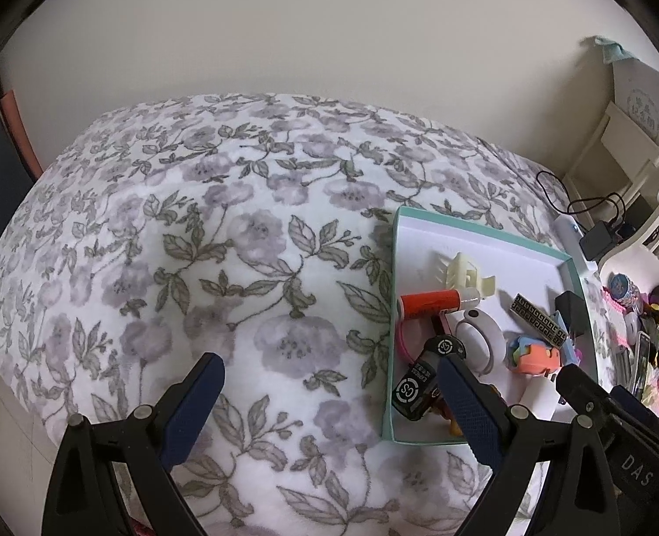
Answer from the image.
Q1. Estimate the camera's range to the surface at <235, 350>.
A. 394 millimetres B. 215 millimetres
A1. B.

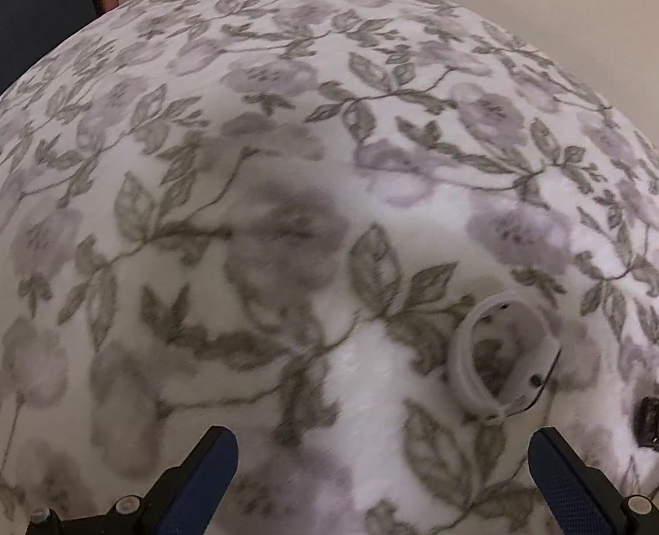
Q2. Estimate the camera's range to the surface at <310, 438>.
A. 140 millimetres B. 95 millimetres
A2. A.

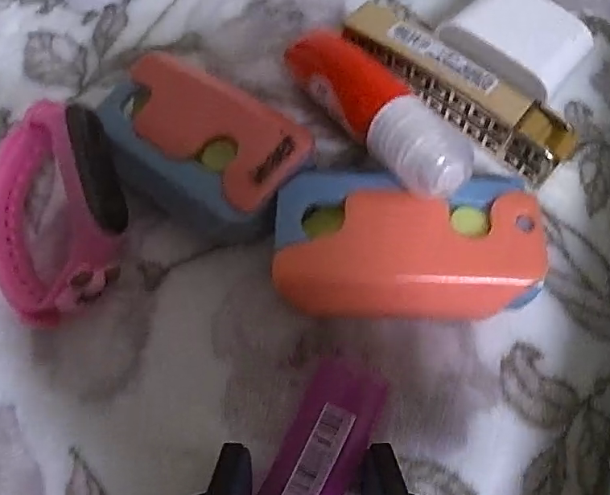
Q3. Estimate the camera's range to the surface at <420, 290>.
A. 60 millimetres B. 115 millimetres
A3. B.

